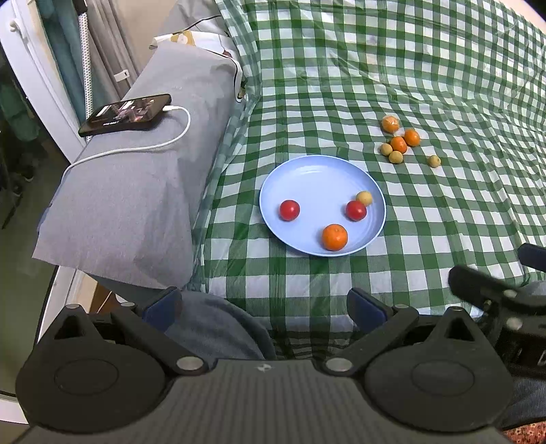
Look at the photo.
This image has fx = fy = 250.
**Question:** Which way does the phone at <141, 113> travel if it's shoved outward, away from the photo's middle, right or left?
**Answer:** left

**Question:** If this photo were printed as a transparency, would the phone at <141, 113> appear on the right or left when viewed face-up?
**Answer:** left

